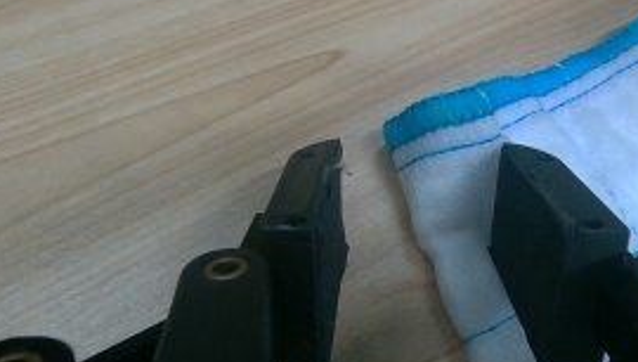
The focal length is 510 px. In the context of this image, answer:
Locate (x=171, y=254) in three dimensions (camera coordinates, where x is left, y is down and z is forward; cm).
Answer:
(3.0, 1.5, 10.9)

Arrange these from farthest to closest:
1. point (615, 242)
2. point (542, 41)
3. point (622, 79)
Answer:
point (542, 41)
point (622, 79)
point (615, 242)

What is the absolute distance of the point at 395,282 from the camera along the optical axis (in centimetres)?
10.6

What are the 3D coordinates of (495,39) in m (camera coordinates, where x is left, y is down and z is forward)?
(-0.048, -0.038, 0.134)

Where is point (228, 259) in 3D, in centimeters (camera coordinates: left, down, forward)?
(1.2, 1.1, 7.3)

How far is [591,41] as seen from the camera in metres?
0.13

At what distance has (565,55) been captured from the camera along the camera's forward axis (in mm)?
132

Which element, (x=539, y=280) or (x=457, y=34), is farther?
(x=457, y=34)

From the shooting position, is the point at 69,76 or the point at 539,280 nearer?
the point at 539,280

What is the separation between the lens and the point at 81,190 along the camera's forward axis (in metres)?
0.12

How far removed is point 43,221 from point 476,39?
11.1 cm

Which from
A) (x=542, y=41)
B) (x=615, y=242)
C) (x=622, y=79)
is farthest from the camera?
(x=542, y=41)

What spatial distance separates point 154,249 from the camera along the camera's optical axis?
109 millimetres

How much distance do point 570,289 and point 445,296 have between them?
0.04 meters

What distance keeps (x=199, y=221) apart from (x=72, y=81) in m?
0.05

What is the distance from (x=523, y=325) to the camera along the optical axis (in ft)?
0.26

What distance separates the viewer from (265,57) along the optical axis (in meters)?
0.13

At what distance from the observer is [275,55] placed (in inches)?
5.18

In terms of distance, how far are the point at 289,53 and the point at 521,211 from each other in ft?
0.24

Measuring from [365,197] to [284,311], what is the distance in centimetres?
4.4

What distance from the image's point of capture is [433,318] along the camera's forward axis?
0.10 m

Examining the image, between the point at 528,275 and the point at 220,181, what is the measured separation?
68mm
